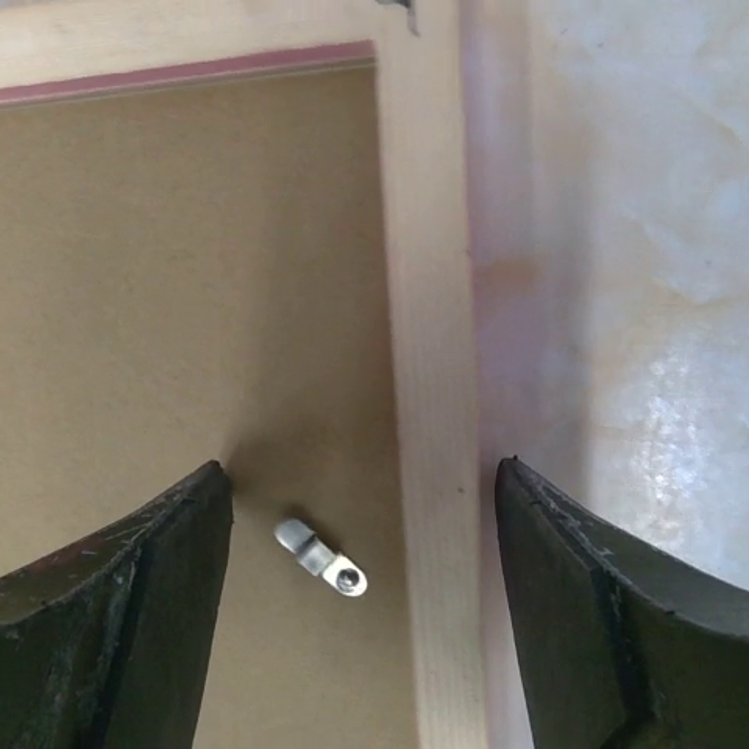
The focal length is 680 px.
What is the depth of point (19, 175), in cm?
15.5
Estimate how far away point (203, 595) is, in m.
0.122
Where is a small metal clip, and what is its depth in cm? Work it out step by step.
Location: (320, 554)
Edges: (278, 526), (363, 592)
Apparent size = sqrt((363 - 278)^2 + (592 - 526)^2) = 108 px
Actual size: about 2.6 cm
Depth = focal length * actual size / apparent size = 680 * 2.6 / 108 = 16.4 cm
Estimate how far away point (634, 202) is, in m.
0.137
